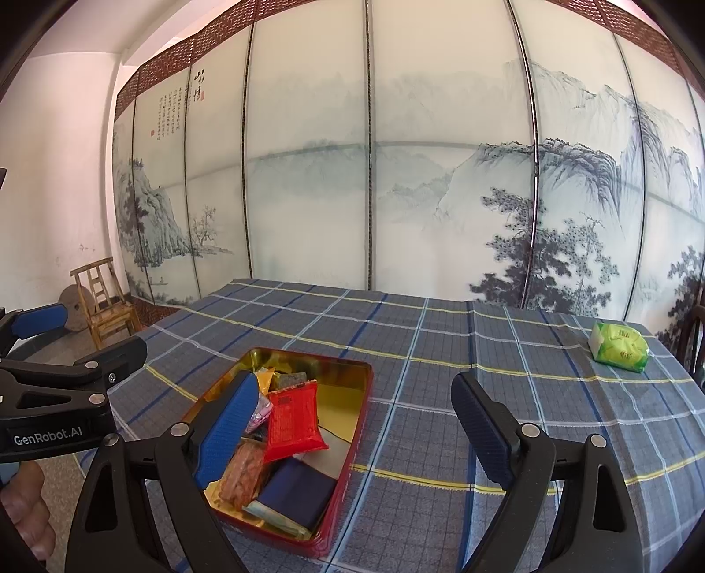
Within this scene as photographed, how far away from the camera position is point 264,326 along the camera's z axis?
0.52 m

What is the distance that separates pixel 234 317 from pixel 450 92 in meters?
0.81

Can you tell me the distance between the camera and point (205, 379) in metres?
0.35

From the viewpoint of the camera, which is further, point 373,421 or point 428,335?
point 428,335

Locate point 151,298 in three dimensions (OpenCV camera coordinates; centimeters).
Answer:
(-132.7, -0.4, 142.5)

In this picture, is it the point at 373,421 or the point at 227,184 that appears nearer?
the point at 373,421

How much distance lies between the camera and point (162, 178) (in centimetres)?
106.8

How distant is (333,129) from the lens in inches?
28.10

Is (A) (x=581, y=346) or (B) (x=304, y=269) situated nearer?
(A) (x=581, y=346)

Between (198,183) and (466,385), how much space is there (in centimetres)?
130.8

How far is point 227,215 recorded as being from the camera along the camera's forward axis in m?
0.98

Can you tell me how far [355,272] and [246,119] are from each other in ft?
2.33

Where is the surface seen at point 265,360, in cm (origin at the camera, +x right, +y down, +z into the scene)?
(-12.3, 8.5, 35.8)

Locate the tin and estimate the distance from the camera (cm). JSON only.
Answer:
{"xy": [353, 399], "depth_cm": 32.9}

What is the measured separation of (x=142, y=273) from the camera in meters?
1.37

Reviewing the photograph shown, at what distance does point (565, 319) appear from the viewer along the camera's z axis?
510 millimetres

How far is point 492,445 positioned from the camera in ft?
0.22

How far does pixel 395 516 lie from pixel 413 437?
101mm

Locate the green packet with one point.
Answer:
(620, 346)
